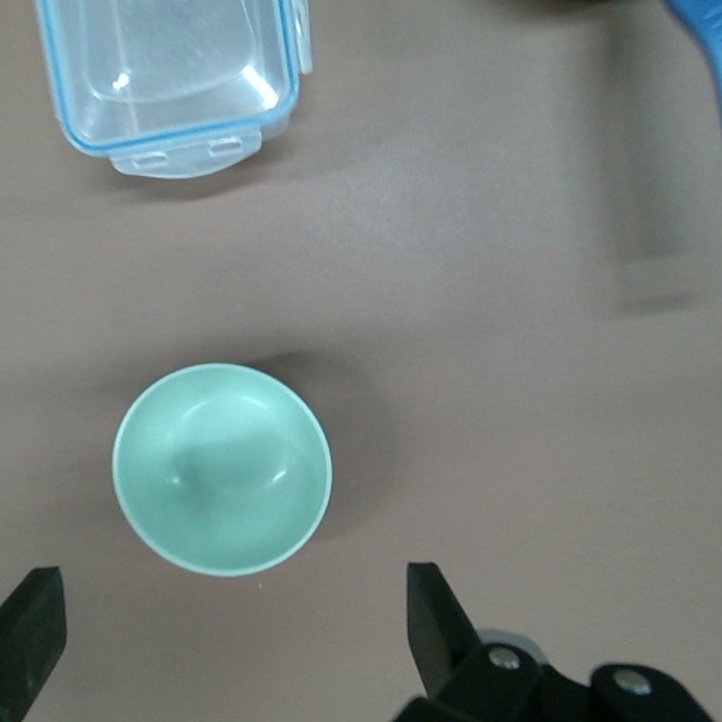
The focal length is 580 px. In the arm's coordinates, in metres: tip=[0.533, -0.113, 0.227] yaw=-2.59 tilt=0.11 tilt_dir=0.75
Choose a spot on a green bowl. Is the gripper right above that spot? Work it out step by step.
Green bowl: at (221, 458)
Spot straight below the gripper: (290, 411)
Offset right in the picture ≈ -0.049 m
Offset up in the picture ≈ -0.038 m
Picture right, in the arm's axes = (cos(yaw), sin(yaw)) = (cos(-2.59), sin(-2.59)) = (-0.852, -0.524)
Picture up, in the arm's axes = (-sin(yaw), cos(yaw)) = (0.524, -0.852)
Move = offset right × picture right + offset up × picture up = -0.049 × (-0.852, -0.524) + (-0.038) × (0.524, -0.852) = (0.022, 0.058) m
Goal = tip + move = (0.533, -0.113) + (0.022, 0.058) = (0.555, -0.055) m
Length of the move = √(0.022² + 0.058²) = 0.062 m
Lined up (within 0.02 m)? 0.062 ≥ 0.02, so no
